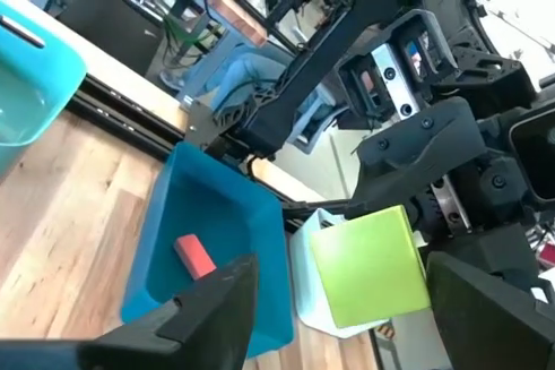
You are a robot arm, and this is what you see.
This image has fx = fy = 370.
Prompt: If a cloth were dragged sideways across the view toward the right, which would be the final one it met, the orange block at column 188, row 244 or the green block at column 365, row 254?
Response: The green block

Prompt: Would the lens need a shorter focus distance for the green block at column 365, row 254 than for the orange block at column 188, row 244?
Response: Yes

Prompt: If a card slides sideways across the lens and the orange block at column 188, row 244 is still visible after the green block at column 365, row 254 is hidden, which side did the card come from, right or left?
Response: Right

